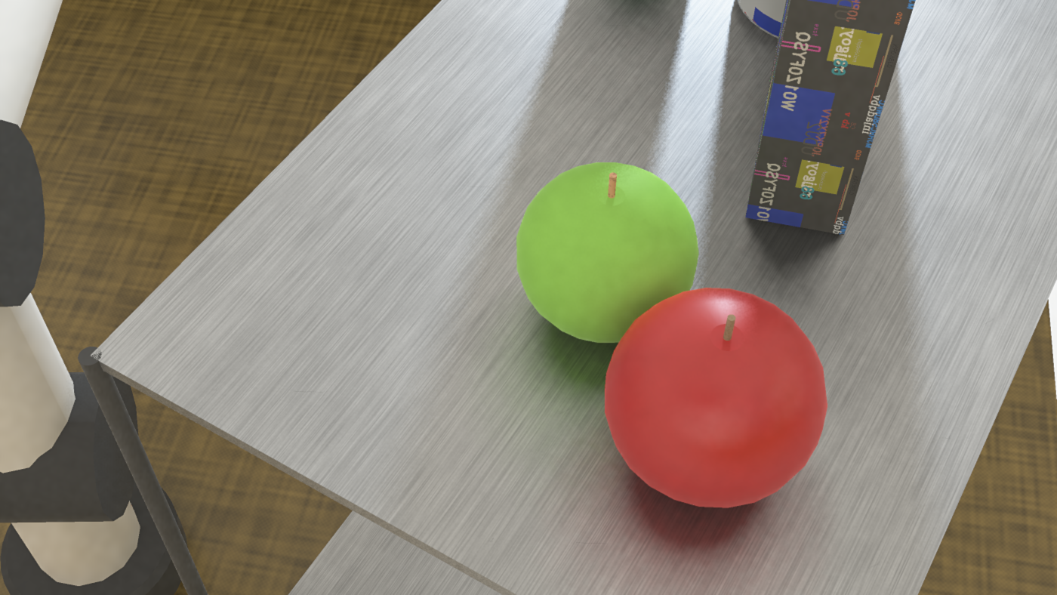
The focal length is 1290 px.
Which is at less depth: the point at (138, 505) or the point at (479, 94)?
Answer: point at (479, 94)
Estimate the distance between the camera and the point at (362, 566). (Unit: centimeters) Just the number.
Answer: 74.6
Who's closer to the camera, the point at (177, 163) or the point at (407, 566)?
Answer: point at (407, 566)
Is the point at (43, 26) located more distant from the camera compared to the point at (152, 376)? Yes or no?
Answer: yes
